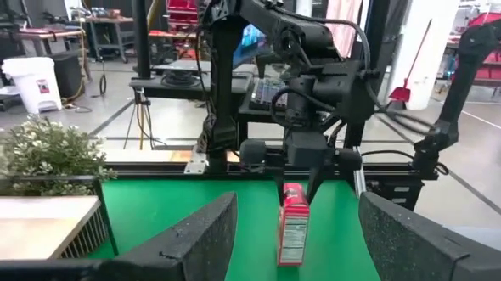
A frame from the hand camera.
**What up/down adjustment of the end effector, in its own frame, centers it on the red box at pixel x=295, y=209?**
16.8 centimetres down

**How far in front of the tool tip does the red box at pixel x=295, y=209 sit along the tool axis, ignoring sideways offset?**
27.6 centimetres

